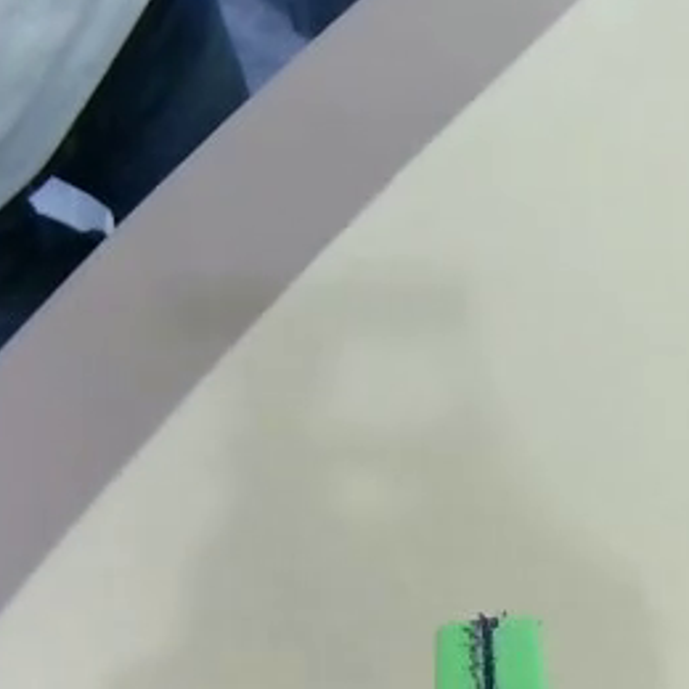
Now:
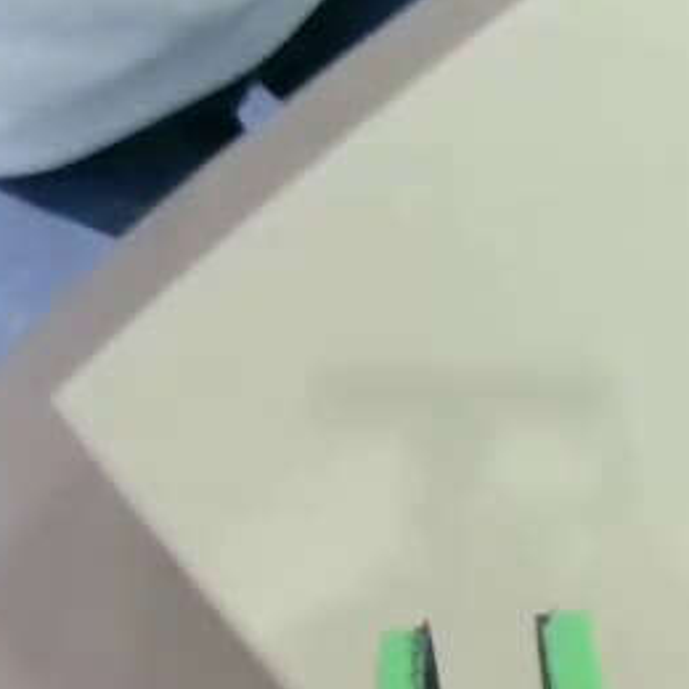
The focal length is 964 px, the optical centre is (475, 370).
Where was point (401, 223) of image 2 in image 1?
[185, 621]
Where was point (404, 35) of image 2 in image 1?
[173, 213]
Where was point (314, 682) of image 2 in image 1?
out of view
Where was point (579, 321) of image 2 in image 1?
out of view
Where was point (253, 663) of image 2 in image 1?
out of view
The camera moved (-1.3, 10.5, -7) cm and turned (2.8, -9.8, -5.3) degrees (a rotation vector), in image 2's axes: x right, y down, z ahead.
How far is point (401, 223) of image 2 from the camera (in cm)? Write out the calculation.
In image 1: (185, 621)
Lens distortion: too large to triangulate
Depth ≈ 28.1 cm
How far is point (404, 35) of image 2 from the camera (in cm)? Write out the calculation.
In image 1: (173, 213)
Lens distortion: too large to triangulate
Depth ≈ 42.0 cm
